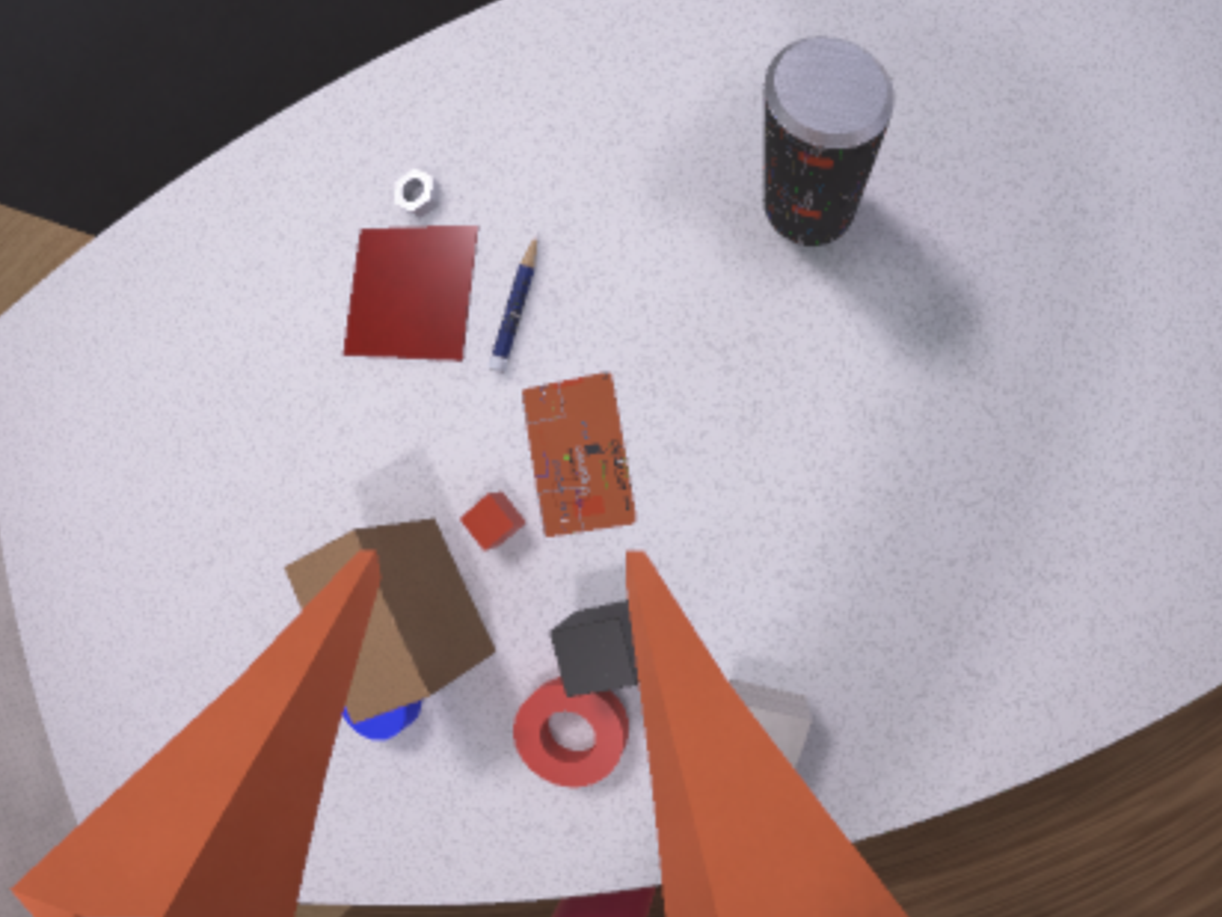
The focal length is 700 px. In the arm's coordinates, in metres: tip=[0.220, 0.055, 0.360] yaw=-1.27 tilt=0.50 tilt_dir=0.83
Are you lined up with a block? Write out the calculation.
Block: pixel (594, 651)
Where the gripper would land: (668, 500)
Gap right in the picture ≈ -0.030 m
Gap up in the picture ≈ -0.071 m
Picture right, in the arm's axes = (cos(yaw), sin(yaw)) = (cos(-1.27), sin(-1.27)) = (0.296, -0.955)
Picture up, in the arm's axes = (-sin(yaw), cos(yaw)) = (0.955, 0.296)
Move = gap right × picture right + gap up × picture up = -0.030 × (0.296, -0.955) + (-0.071) × (0.955, 0.296) = (-0.077, 0.008) m
Target = tip + move = (0.220, 0.055) + (-0.077, 0.008) = (0.143, 0.063) m
Length of the move = √((-0.077)² + 0.008²) = 0.077 m
Lined up (within 0.02 m)? 0.077 ≥ 0.02, so no
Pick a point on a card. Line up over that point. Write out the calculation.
Card: pixel (579, 455)
Where the gripper would land: (668, 500)
Gap right in the picture ≈ -0.050 m
Gap up in the picture ≈ 0.026 m
Picture right, in the arm's axes = (cos(yaw), sin(yaw)) = (cos(-1.27), sin(-1.27)) = (0.296, -0.955)
Picture up, in the arm's axes = (-sin(yaw), cos(yaw)) = (0.955, 0.296)
Move = gap right × picture right + gap up × picture up = -0.050 × (0.296, -0.955) + 0.026 × (0.955, 0.296) = (0.010, 0.055) m
Target = tip + move = (0.220, 0.055) + (0.010, 0.055) = (0.230, 0.110) m
Length of the move = √(0.010² + 0.055²) = 0.056 m
Lined up before moving (within 0.02 m)? 0.056 ≥ 0.02, so no
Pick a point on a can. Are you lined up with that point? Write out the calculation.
Can: pixel (823, 135)
Where the gripper would land: (668, 500)
Gap right in the picture ≈ 0.080 m
Gap up in the picture ≈ 0.141 m
Picture right, in the arm's axes = (cos(yaw), sin(yaw)) = (cos(-1.27), sin(-1.27)) = (0.296, -0.955)
Picture up, in the arm's axes = (-sin(yaw), cos(yaw)) = (0.955, 0.296)
Move = gap right × picture right + gap up × picture up = 0.080 × (0.296, -0.955) + 0.141 × (0.955, 0.296) = (0.158, -0.035) m
Target = tip + move = (0.220, 0.055) + (0.158, -0.035) = (0.378, 0.020) m
Length of the move = √(0.158² + (-0.035)²) = 0.162 m
Lined up (within 0.02 m)? 0.162 ≥ 0.02, so no
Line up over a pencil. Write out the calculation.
Pencil: pixel (514, 310)
Where the gripper would land: (668, 500)
Gap right in the picture ≈ -0.084 m
Gap up in the picture ≈ 0.110 m
Picture right, in the arm's axes = (cos(yaw), sin(yaw)) = (cos(-1.27), sin(-1.27)) = (0.296, -0.955)
Picture up, in the arm's axes = (-sin(yaw), cos(yaw)) = (0.955, 0.296)
Move = gap right × picture right + gap up × picture up = -0.084 × (0.296, -0.955) + 0.110 × (0.955, 0.296) = (0.080, 0.113) m
Target = tip + move = (0.220, 0.055) + (0.080, 0.113) = (0.300, 0.168) m
Length of the move = √(0.080² + 0.113²) = 0.138 m
Lined up before moving (within 0.02 m)? 0.138 ≥ 0.02, so no
